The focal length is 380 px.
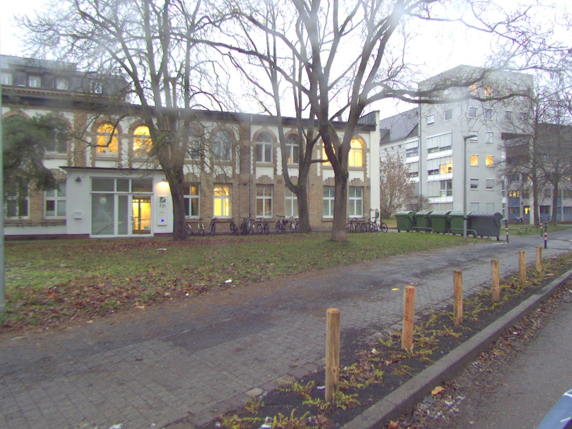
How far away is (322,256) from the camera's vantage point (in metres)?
10.8

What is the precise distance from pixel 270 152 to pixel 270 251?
15537 millimetres

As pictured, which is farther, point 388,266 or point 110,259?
point 110,259

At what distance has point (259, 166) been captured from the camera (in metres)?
25.6

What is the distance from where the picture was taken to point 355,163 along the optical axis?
2832cm

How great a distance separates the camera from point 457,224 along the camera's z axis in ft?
70.2

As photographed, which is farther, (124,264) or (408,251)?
(408,251)

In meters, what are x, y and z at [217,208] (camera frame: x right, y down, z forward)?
(-5.47, -0.49, 30.30)

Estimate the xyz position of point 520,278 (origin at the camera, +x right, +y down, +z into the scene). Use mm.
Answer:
(4523, 1191, 7489)

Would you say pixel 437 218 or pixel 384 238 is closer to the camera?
pixel 384 238

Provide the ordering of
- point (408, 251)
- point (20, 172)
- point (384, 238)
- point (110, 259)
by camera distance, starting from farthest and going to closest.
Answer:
point (384, 238), point (20, 172), point (408, 251), point (110, 259)

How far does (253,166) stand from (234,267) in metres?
17.3

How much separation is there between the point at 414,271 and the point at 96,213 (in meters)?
19.8

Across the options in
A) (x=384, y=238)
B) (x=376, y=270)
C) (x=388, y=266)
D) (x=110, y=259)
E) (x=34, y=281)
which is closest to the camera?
(x=34, y=281)

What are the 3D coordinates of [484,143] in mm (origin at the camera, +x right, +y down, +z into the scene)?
(26207, -9082, 50935)

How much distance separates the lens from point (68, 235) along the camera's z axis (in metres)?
20.0

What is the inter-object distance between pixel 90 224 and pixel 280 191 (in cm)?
1204

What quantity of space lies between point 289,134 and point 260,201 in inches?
230

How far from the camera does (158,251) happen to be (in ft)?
40.2

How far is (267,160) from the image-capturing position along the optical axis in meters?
30.3

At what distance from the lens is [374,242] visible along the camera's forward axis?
15.5 meters

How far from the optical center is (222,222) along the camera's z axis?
24.7m

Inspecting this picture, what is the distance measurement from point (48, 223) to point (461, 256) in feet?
69.0
